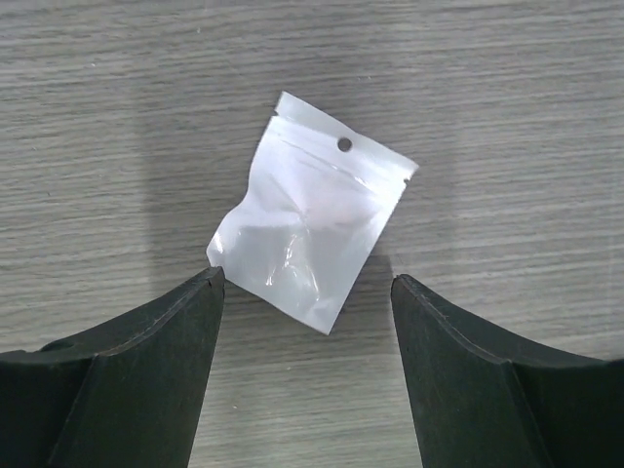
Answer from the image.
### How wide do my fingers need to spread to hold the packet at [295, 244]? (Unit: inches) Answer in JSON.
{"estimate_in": 2.2}

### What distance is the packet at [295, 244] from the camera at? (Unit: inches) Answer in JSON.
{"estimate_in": 5.9}

